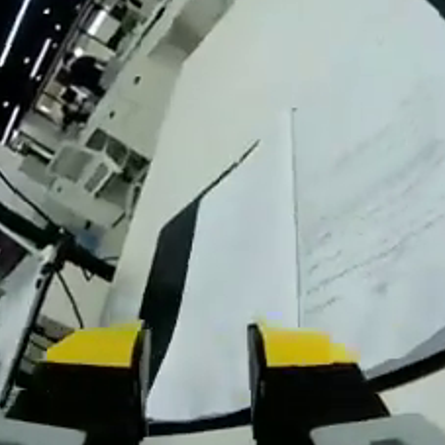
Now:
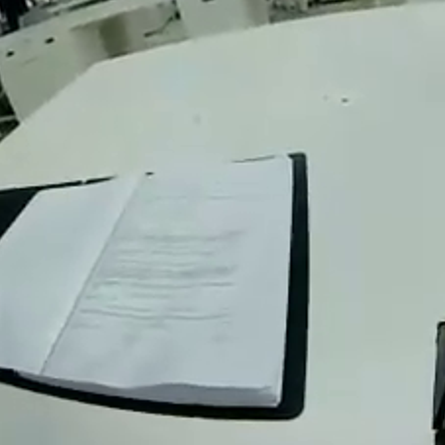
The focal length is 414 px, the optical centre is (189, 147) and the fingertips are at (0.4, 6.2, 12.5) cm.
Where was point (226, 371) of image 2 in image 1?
out of view
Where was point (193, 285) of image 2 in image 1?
[413, 182]
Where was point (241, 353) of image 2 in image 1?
out of view
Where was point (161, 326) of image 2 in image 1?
[407, 251]
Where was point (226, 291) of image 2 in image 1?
out of view
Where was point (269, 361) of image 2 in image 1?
out of view
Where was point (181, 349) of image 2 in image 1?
out of view
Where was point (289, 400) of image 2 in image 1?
out of view
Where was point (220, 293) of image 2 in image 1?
out of view
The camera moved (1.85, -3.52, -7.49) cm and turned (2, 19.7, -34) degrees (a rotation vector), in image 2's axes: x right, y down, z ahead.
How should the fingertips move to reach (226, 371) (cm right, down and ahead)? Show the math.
Same point in image 1: out of view, so can't triangulate
Depth ≈ 24.5 cm
Right of the camera ≈ 2.4 cm
Down from the camera ≈ 14.8 cm
Offset = (right, down, depth) - fingertips = (2.4, 14.8, 24.5) - (0.4, 6.2, 12.5) = (2.0, 8.6, 12.0) cm
Between the fingers? no
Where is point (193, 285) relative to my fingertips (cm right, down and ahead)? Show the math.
Same point in image 1: (413, 182)
Lens distortion: too large to triangulate
Depth ≈ 33.2 cm
Right of the camera ≈ 0.3 cm
Down from the camera ≈ 11.5 cm
Offset = (right, down, depth) - fingertips = (0.3, 11.5, 33.2) - (0.4, 6.2, 12.5) = (-0.1, 5.3, 20.7) cm
Between the fingers? no
